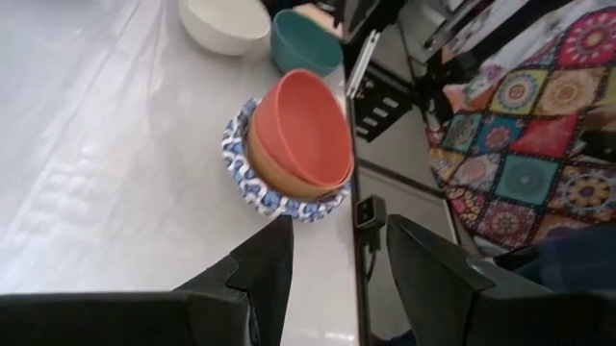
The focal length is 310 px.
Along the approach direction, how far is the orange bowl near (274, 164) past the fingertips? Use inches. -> 9.7 inches
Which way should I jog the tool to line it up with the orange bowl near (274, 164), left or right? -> left
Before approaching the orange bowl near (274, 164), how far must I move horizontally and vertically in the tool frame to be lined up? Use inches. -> 2.1 inches left / 2.2 inches down
